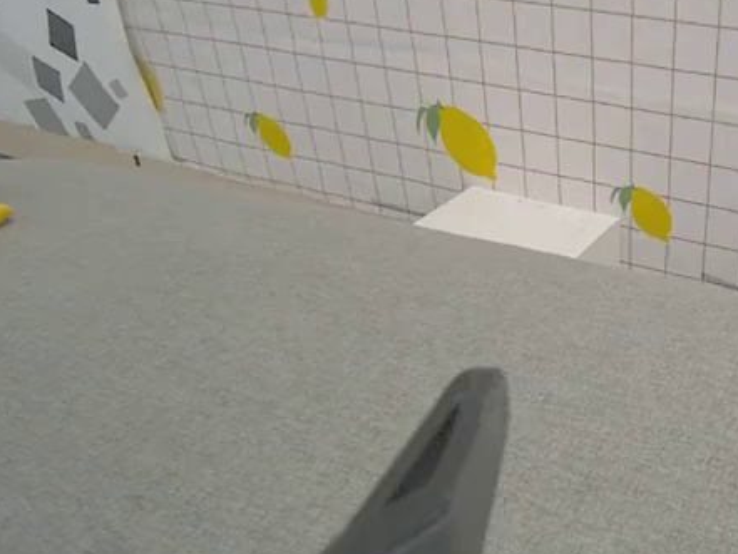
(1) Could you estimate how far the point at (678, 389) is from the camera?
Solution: 33.5 centimetres.
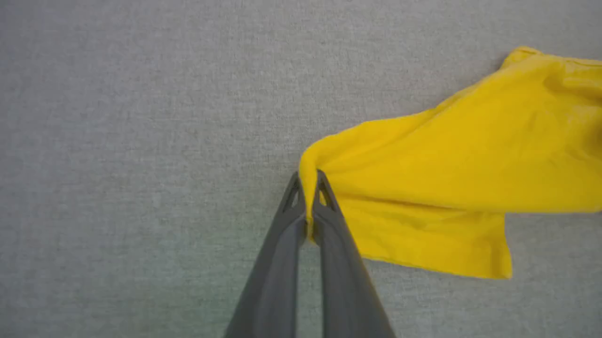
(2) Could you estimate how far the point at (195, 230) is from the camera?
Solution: 11.3 centimetres.
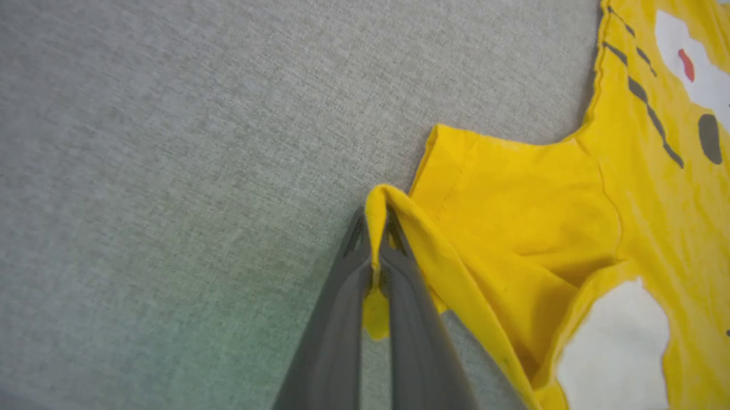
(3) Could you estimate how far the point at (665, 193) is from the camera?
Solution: 14.6 centimetres.
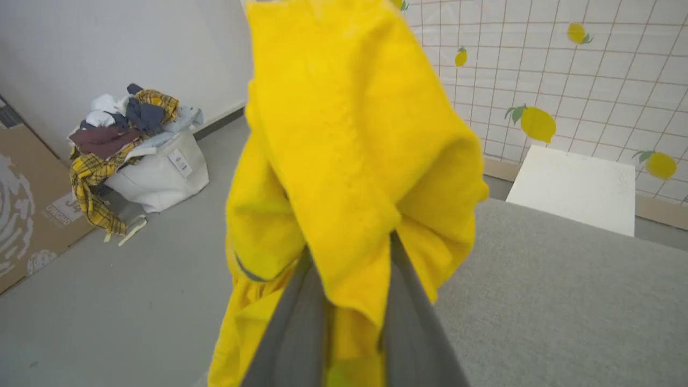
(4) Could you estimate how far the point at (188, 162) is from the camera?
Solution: 103.4 centimetres.
